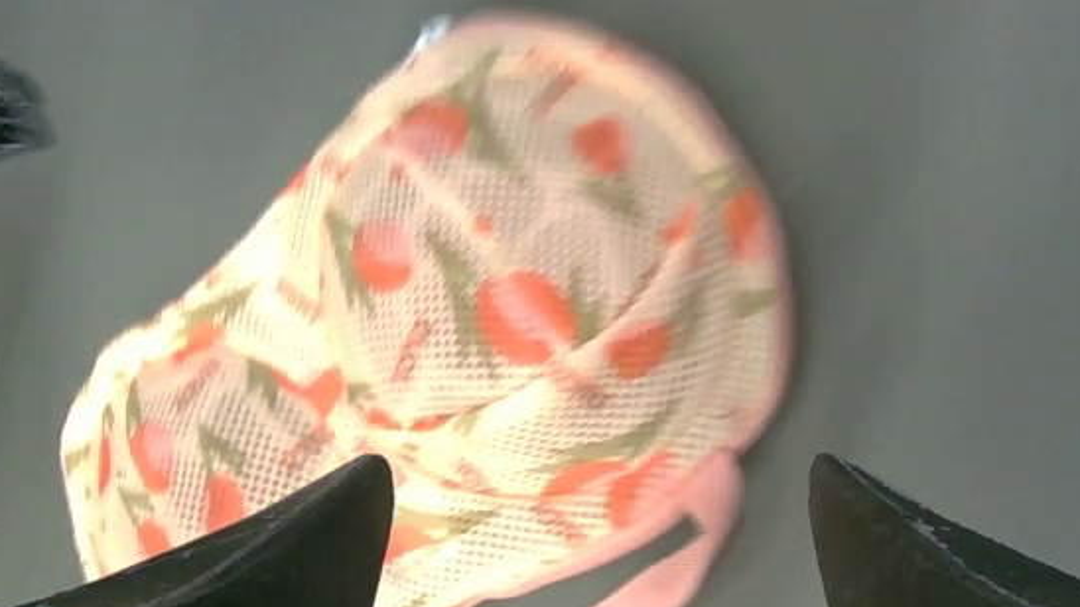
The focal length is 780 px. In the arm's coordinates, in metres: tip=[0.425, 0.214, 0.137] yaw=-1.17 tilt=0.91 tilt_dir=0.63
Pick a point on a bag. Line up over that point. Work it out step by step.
Bag: pixel (515, 292)
Where the gripper would land: (690, 432)
Gap right in the picture ≈ -0.049 m
Gap up in the picture ≈ 0.043 m
Picture right, in the arm's axes = (cos(yaw), sin(yaw)) = (cos(-1.17), sin(-1.17)) = (0.390, -0.921)
Picture up, in the arm's axes = (-sin(yaw), cos(yaw)) = (0.921, 0.390)
Move = gap right * picture right + gap up * picture up = -0.049 * (0.390, -0.921) + 0.043 * (0.921, 0.390) = (0.020, 0.062) m
Target = tip + move = (0.425, 0.214) + (0.020, 0.062) = (0.445, 0.276) m
Distance to move = sqrt(0.020^2 + 0.062^2) = 0.065 m
Lined up before moving (within 0.02 m)? 0.065 >= 0.02, so no
